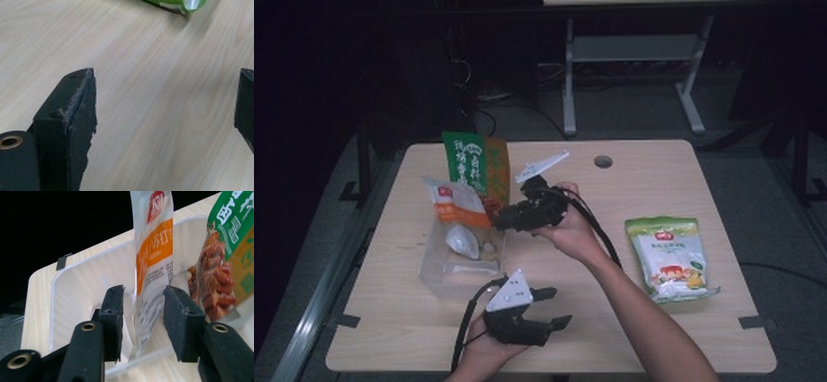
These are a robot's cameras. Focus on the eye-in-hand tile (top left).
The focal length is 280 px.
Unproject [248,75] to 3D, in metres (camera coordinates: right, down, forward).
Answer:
(0.041, -0.007, 0.094)

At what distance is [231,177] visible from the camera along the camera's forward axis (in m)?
0.18

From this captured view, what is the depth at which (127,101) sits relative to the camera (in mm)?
206

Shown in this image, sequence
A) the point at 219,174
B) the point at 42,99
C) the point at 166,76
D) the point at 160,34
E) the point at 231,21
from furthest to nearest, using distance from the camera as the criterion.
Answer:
the point at 231,21, the point at 160,34, the point at 166,76, the point at 42,99, the point at 219,174

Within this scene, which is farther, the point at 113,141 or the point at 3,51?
the point at 3,51

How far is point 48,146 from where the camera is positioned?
74 millimetres

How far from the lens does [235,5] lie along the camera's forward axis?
301mm

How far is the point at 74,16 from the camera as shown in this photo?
26.4 cm

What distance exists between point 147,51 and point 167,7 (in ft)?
0.21

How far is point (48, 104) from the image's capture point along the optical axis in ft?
0.26

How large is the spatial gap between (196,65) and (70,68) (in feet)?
0.34

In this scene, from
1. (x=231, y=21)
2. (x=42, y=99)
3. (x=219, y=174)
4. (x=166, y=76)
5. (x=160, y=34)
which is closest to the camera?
(x=219, y=174)

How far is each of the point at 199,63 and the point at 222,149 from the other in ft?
0.27

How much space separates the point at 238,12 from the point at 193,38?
7.9cm

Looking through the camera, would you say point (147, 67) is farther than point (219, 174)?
Yes

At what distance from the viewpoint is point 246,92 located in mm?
95

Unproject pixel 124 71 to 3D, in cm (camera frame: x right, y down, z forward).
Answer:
(-0.2, -1.9, 22.4)

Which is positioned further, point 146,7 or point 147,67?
point 146,7

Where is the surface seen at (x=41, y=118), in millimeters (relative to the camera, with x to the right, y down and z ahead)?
(-21, 6, 72)

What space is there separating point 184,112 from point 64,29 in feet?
0.42

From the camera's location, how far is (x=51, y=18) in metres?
0.26

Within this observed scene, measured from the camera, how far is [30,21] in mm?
253
